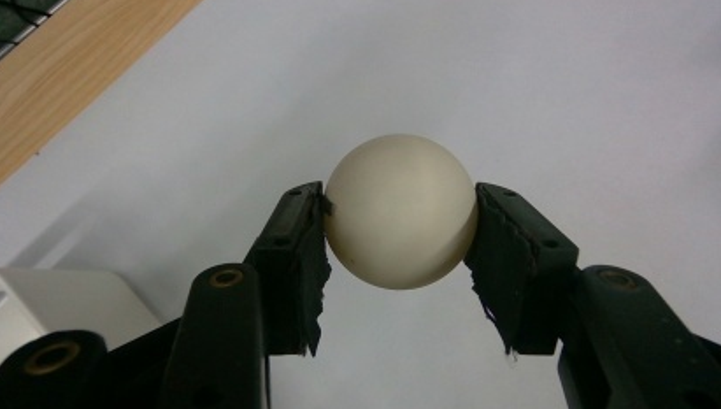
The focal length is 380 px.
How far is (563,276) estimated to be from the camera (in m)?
0.071

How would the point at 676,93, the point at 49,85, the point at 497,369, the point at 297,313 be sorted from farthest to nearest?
the point at 49,85, the point at 676,93, the point at 497,369, the point at 297,313

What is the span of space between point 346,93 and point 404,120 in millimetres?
46

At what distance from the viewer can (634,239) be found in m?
0.256

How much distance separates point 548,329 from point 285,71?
0.831 ft

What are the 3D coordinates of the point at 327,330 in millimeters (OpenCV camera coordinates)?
(-22, 84, 253)

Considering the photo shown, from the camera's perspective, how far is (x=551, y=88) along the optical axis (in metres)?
0.271

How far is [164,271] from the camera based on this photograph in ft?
0.856

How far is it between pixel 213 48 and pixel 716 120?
0.366 m

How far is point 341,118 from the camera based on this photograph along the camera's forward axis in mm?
272

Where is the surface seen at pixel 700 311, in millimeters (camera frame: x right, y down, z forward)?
(225, 71, 249)

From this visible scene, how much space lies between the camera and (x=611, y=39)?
27.5cm

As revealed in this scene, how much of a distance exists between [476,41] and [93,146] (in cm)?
28.8

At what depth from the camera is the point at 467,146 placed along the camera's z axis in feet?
0.876

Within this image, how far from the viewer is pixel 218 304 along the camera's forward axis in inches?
2.53

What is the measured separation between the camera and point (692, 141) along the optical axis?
0.866ft

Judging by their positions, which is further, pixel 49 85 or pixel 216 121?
pixel 49 85

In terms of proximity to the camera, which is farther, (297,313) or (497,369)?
(497,369)

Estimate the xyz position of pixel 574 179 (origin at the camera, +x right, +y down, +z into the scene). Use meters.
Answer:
(0.149, -0.017, 0.262)

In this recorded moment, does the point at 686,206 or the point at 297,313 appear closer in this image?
the point at 297,313

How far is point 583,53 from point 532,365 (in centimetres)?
22.3

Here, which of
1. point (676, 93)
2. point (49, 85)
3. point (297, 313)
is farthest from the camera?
point (49, 85)

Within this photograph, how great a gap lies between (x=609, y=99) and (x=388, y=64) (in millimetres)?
160
